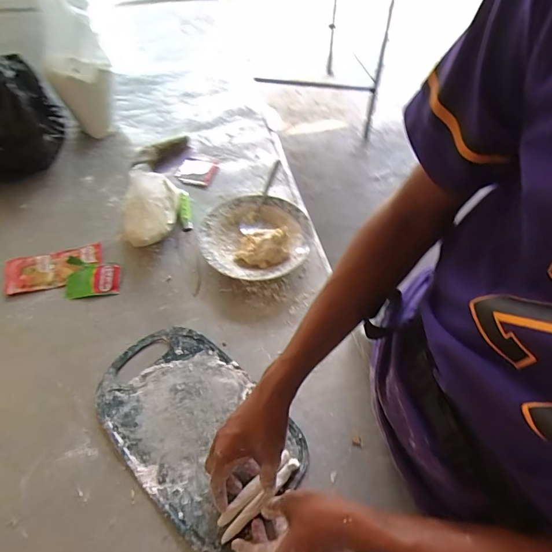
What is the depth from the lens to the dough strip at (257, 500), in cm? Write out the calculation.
Edges: (293, 457), (220, 543)
Real span parallel to the image plane ≈ 13.6 cm
Apparent span = √((293 - 220)² + (543 - 457)²) = 113 px
Focal length ≈ 390 px
Distance from the camera = focal length × real span / apparent span = 390 × 13.6 / 113 = 46.9 cm
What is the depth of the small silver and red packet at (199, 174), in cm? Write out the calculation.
Edges: (177, 169), (215, 176)
Real span parallel to the image plane ≈ 8.3 cm
Apparent span = √((215 - 177)² + (176 - 169)²) = 39 px
Distance from the camera = focal length × real span / apparent span = 390 × 8.3 / 39 = 83.0 cm
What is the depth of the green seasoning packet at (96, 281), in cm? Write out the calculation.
Edges: (65, 284), (120, 278)
Real span parallel to the image plane ≈ 9.5 cm
Apparent span = √((120 - 65)² + (284 - 278)²) = 55 px
Distance from the camera = focal length × real span / apparent span = 390 × 9.5 / 55 = 67.4 cm
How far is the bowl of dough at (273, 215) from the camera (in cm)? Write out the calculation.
Edges: (197, 237), (311, 237)
Real span parallel to the image plane ≈ 20.6 cm
Apparent span = 311 - 197 = 114 px
Distance from the camera = focal length × real span / apparent span = 390 × 20.6 / 114 = 70.5 cm
